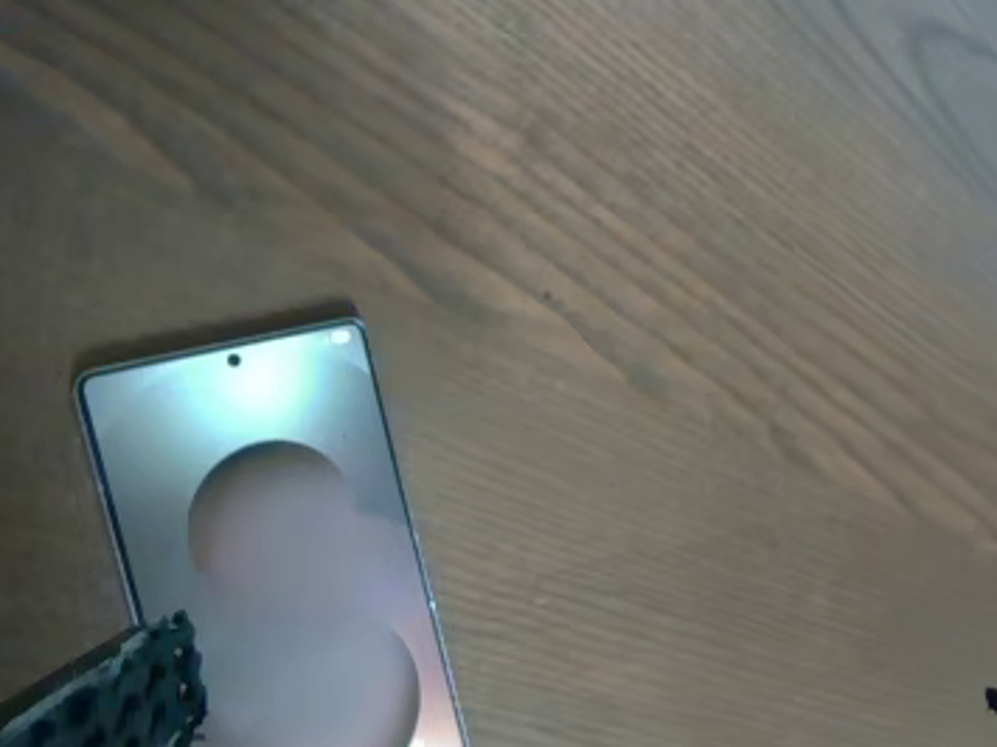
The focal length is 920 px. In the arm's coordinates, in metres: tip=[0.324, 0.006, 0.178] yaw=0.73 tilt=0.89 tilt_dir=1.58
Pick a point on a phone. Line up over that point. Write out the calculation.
Phone: pixel (237, 433)
Where the gripper would land: (172, 580)
Gap right in the image ≈ 0.013 m
Gap up in the image ≈ 0.038 m
Image right, in the arm's axes = (cos(yaw), sin(yaw)) = (cos(0.73), sin(0.73)) = (0.745, 0.667)
Image up, in the arm's axes = (-sin(yaw), cos(yaw)) = (-0.667, 0.745)
Move = gap right · image right + gap up · image up = 0.013 · (0.745, 0.667) + 0.038 · (-0.667, 0.745) = (-0.016, 0.037) m
New position = tip + move = (0.324, 0.006) + (-0.016, 0.037) = (0.308, 0.043) m
Distance to move = √((-0.016)² + 0.037²) = 0.040 m
Lined up before moving (within 0.02 m)? 0.040 ≥ 0.02, so no
